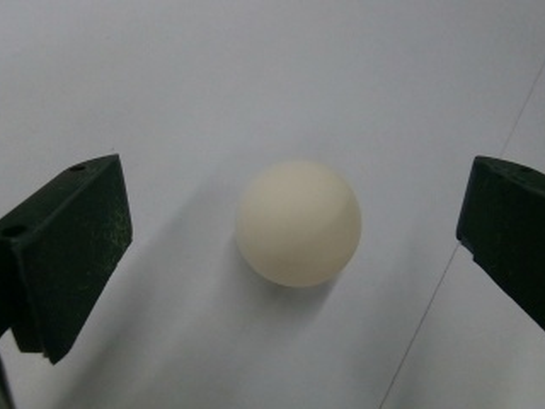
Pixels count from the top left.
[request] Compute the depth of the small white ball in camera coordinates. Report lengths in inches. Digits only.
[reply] 4
